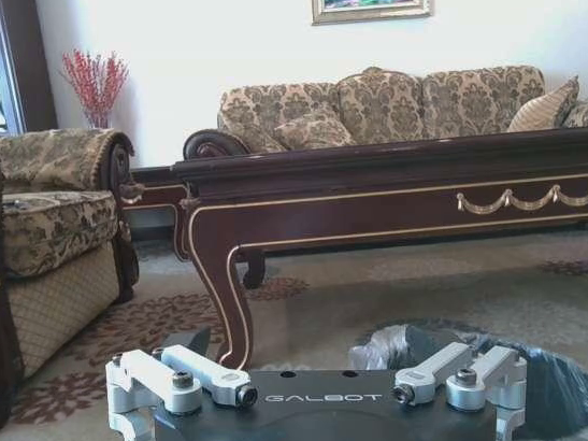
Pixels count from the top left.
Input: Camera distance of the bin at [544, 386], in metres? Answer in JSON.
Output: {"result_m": 0.47}
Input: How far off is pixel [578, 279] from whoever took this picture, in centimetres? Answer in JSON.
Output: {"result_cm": 146}
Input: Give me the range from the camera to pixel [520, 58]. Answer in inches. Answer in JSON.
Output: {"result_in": 117}
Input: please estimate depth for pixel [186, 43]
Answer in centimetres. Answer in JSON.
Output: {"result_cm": 286}
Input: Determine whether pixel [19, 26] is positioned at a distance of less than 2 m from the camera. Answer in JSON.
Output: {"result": false}
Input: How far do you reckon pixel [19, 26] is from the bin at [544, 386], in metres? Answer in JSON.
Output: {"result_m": 3.15}
